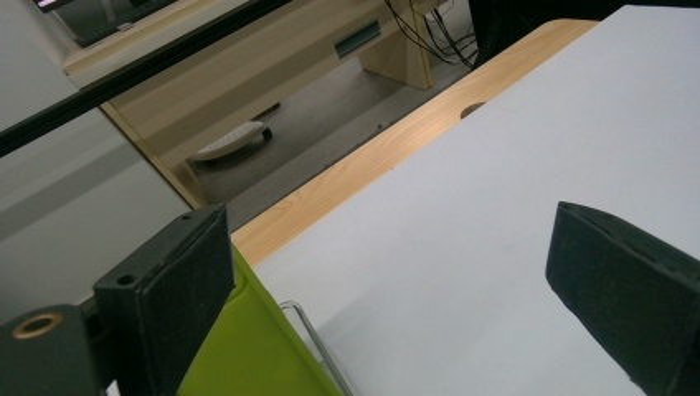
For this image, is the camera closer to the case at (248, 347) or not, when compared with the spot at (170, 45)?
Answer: Yes.
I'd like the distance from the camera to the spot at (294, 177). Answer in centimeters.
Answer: Around 157.4 cm.
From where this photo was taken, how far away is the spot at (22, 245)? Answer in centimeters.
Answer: 113.0 cm, roughly.
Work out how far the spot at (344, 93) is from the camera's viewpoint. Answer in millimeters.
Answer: Roughly 1977 mm from the viewpoint.
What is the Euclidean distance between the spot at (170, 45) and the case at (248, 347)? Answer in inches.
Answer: 34.4 in or so.
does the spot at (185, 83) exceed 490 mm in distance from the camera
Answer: Yes.
